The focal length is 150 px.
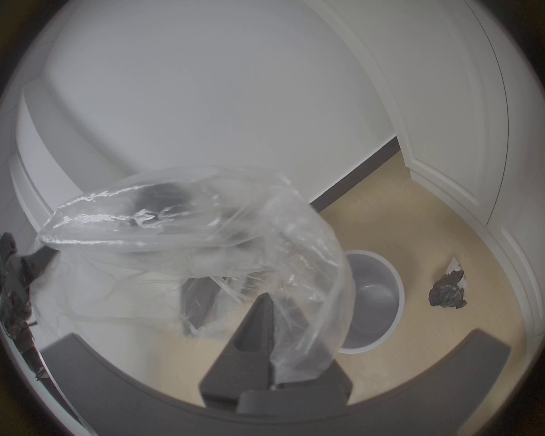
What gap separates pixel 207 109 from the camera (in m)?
0.502

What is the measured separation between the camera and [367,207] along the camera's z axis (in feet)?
2.054

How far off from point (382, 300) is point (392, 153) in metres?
0.745

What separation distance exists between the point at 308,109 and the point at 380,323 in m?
0.838

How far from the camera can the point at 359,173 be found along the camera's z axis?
70.9 centimetres

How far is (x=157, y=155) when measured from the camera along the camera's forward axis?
59.1cm

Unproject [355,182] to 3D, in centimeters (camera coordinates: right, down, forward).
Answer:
(46.5, -20.2, 74.1)

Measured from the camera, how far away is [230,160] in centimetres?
65.1

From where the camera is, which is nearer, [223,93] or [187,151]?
[223,93]

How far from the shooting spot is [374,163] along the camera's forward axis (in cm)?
66.9

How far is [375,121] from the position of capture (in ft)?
1.771

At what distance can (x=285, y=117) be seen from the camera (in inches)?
21.61

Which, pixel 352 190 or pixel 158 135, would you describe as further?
pixel 352 190

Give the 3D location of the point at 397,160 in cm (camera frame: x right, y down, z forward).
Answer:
(67.3, -31.4, 60.7)

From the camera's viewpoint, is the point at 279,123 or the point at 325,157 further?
the point at 325,157

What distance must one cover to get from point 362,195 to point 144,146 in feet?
3.786

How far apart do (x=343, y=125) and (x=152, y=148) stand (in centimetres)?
93.1

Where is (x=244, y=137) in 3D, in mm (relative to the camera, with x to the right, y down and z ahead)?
(-120, -358, 592)

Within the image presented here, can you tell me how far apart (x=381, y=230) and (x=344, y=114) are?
0.534m

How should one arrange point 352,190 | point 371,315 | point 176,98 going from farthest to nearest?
point 352,190, point 176,98, point 371,315

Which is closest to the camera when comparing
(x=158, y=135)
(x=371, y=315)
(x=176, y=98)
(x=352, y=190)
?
(x=371, y=315)

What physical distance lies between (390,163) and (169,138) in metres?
1.132

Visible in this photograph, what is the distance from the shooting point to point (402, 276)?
14.25 inches
